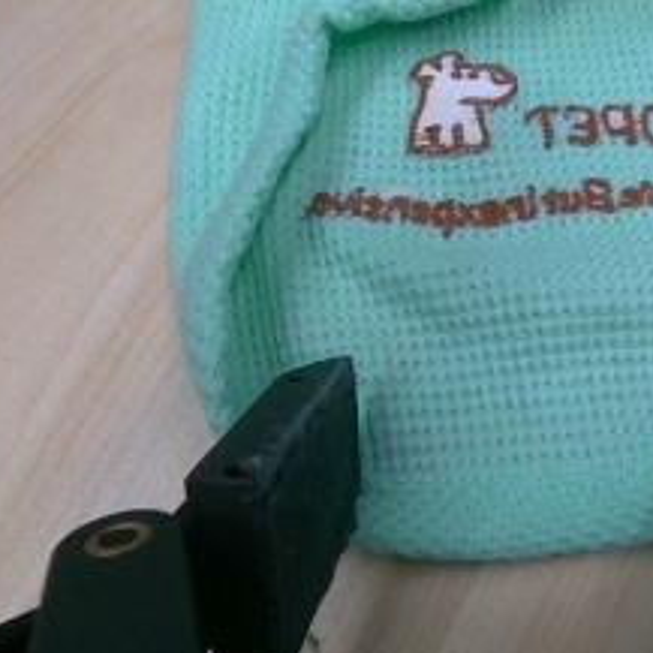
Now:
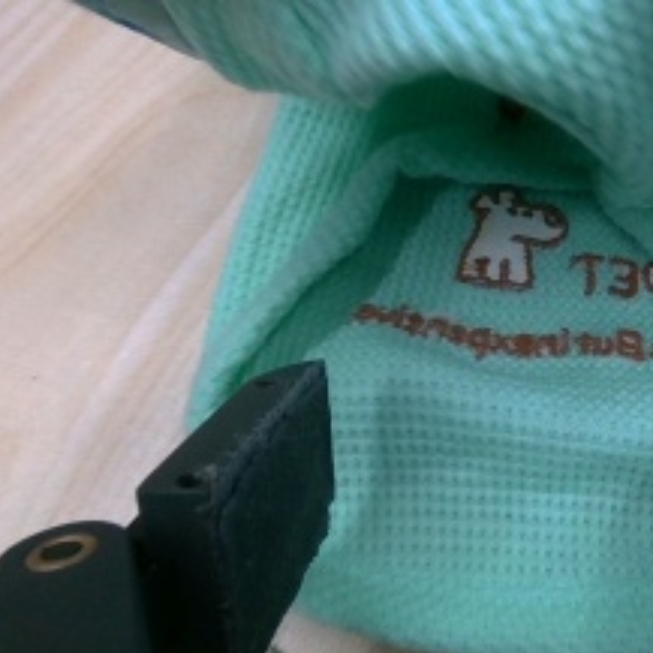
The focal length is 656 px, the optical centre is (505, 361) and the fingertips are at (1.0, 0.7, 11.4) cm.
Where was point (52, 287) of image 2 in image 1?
[10, 254]
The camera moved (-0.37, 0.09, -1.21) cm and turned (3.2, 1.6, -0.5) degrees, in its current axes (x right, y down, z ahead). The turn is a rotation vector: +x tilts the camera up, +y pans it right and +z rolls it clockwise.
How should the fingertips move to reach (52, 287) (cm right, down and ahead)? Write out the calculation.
In image 1: (10, 254)
Lens distortion: small
Without the rotation = (10, 254) rotated by (-3.2, -1.6, 0.5) degrees = (-15, 285)
Shift in x = -15 - 52 = -67 px
Pixels from centre = -15 - 505 = -520 px
Depth = (focal length * move right - pixels from centre * move ahead) / shift = (656 * (-0.37) - (-520) * (-1.21)) / (-67) = (-242.72 - 629.2) / (-67) = -871.92 / (-67) = 13.0 cm
Right of the camera = (x - centre x) * depth / focal length = (52 - 505) * 13.0 / 656 = -9.0 cm
Down from the camera = (y - centre y) * depth / focal length = (287 - 361) * 13.0 / 656 = -1.5 cm
From the fingertips = (right, down, depth) - fingertips = (-9.0, -1.5, 13.0) - (1.0, 0.7, 11.4) = (-10.0, -2.2, 1.6) cm
Between the fingers? no
